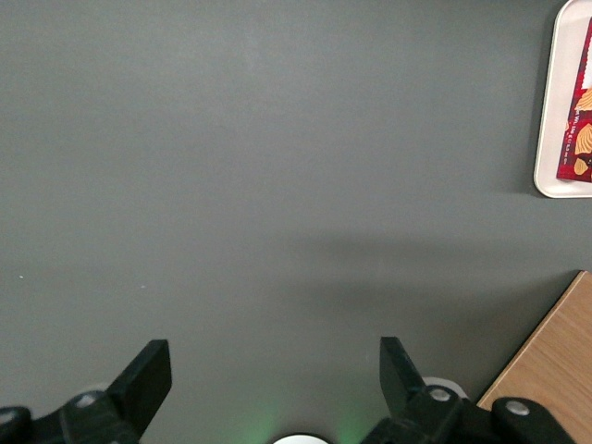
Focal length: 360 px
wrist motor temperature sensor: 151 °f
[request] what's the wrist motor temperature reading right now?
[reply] 151 °f
[request] What's the as-the-crow-flies distance from the red cookie box at pixel column 577, row 119 to the point at column 512, row 393? Answer in a sentence.
[reply] I'd say 41.4 cm.
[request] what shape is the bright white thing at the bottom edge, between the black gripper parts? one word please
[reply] round
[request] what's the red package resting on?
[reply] the red package is resting on a white tray.
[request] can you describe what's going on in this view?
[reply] a plain grey surface fills most of the view, with black gripper parts poking in along the bottom edge. on the right there's a white tray holding a red package with pictures of food on it, and below that is the corner of something with a wood-grain look. a bright white round spot shows at the bottom, with a faint green glow around it.
